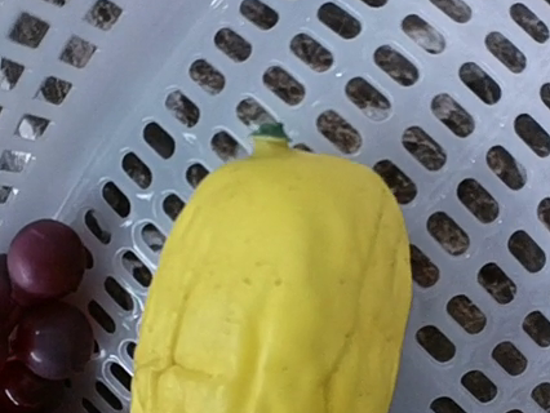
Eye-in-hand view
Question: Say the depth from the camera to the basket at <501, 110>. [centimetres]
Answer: 8.5 centimetres.

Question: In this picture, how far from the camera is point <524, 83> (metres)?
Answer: About 0.084 metres.

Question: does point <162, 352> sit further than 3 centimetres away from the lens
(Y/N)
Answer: Y.

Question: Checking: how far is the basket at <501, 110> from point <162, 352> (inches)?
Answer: Just about 3.2 inches.

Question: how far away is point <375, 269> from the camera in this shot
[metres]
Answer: Point <375, 269> sits about 0.065 metres away.

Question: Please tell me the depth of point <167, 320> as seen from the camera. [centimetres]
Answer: 6.3 centimetres or so.

